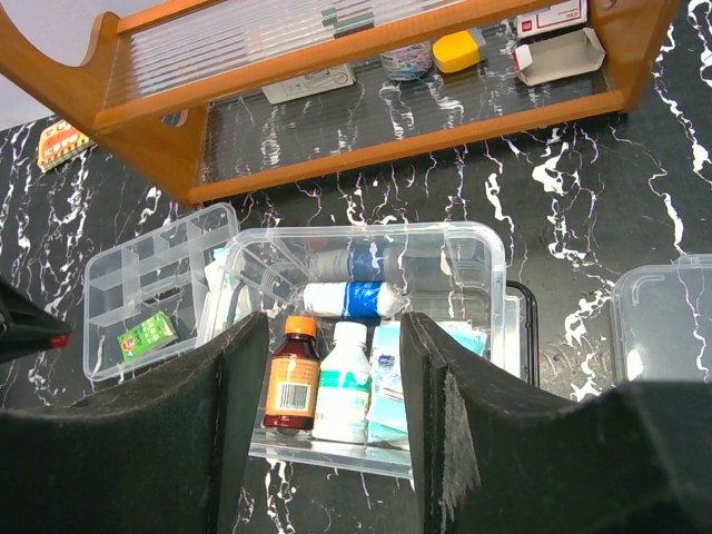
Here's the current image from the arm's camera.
- how far do the fingers have to go forward to get to the white bottle at <345, 381>
Tell me briefly.
- 0.079 m or so.
